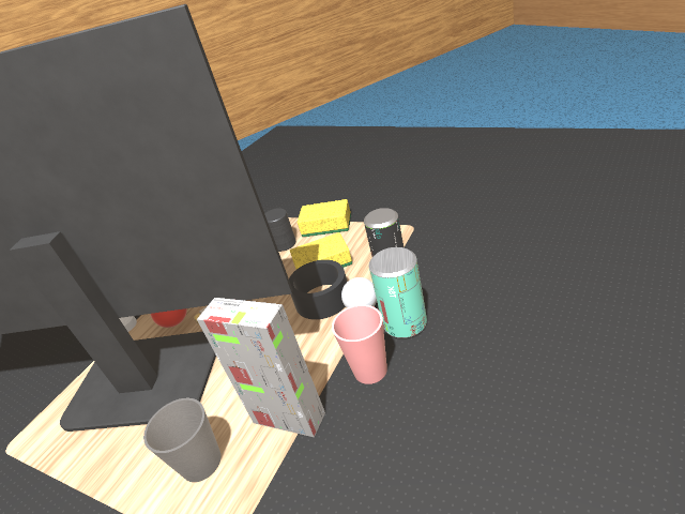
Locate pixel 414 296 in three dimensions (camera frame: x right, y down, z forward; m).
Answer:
(0.099, 0.054, 0.659)

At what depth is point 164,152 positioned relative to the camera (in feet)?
1.689

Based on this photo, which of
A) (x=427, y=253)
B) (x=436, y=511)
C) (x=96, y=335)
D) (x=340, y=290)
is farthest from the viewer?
(x=427, y=253)

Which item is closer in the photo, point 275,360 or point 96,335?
point 275,360

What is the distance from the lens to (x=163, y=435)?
585 millimetres

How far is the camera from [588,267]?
73.3 cm

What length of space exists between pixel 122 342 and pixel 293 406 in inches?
10.71

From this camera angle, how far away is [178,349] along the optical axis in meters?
0.776

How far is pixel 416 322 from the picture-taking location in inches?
26.94

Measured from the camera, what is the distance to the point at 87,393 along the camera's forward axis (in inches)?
29.18

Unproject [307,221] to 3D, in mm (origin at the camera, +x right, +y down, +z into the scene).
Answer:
(-70, -72, 961)

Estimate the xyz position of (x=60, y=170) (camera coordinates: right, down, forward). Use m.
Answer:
(-0.314, -0.096, 0.535)

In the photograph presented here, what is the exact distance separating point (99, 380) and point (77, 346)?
14.0cm

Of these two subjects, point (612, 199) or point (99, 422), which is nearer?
point (99, 422)

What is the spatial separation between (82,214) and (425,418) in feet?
1.565

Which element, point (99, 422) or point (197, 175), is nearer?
point (197, 175)

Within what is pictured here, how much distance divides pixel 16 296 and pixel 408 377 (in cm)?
54.2

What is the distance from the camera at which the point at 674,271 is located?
687 mm

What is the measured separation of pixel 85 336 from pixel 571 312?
67.0 centimetres

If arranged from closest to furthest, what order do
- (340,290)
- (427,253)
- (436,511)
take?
(436,511) → (340,290) → (427,253)

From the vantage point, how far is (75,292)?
60.8 cm

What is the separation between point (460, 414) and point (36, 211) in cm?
56.0

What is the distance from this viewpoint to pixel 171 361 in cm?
75.7
